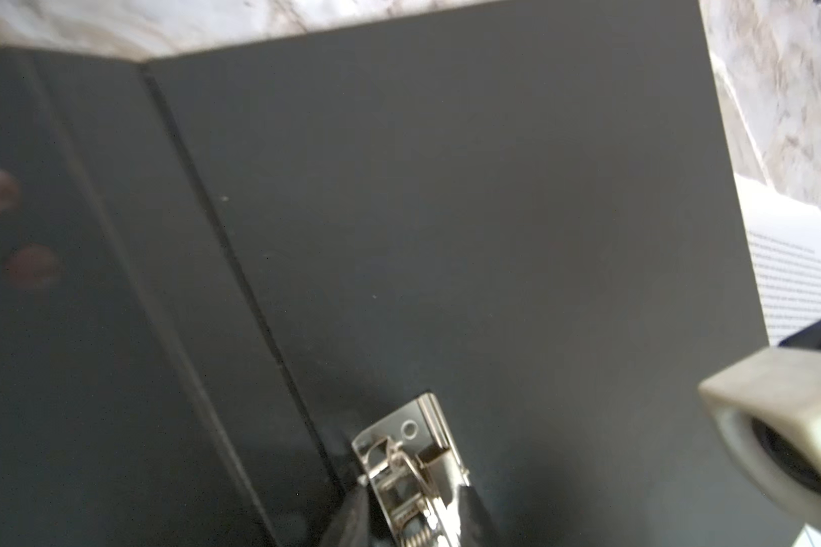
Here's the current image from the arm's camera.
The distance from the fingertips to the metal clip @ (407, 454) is 1.4 centimetres.
